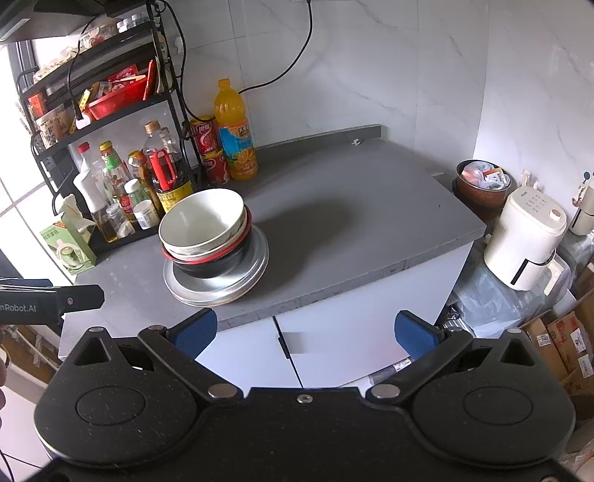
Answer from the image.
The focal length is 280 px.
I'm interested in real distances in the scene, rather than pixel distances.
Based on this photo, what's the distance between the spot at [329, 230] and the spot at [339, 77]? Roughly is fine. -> The segment joining the spot at [329, 230] and the spot at [339, 77] has a length of 51 cm.
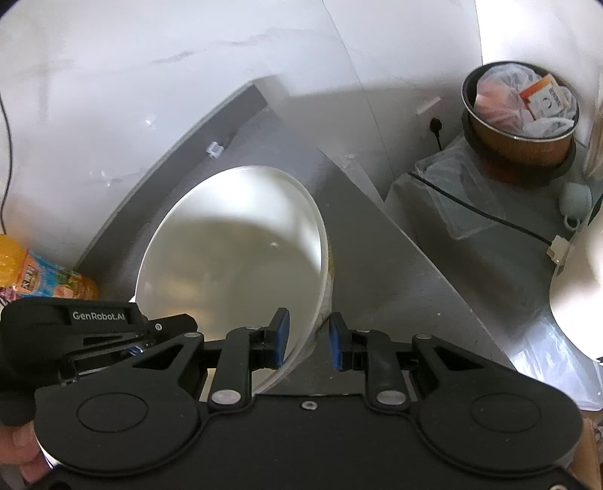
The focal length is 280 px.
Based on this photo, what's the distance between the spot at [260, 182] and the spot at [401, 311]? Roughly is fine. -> The segment joining the spot at [260, 182] and the spot at [401, 311] has a length of 14 cm.
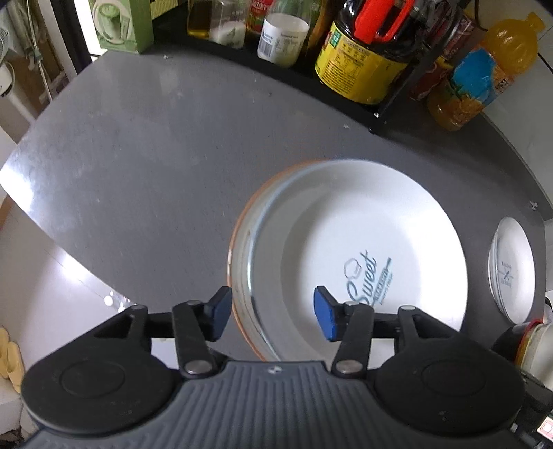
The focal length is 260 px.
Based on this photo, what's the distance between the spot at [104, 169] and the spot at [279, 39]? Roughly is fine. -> The segment joining the spot at [104, 169] and the spot at [279, 39] has a length of 25 cm.
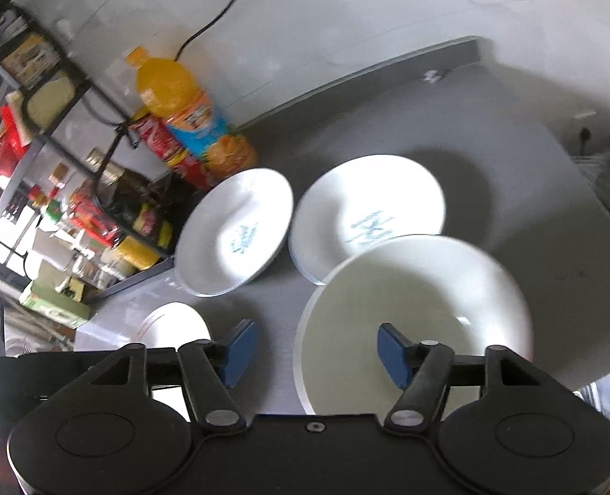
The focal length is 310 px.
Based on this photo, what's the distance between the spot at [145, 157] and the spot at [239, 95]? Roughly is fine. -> The segment joining the spot at [145, 157] and the spot at [239, 95] has a length of 23 cm.
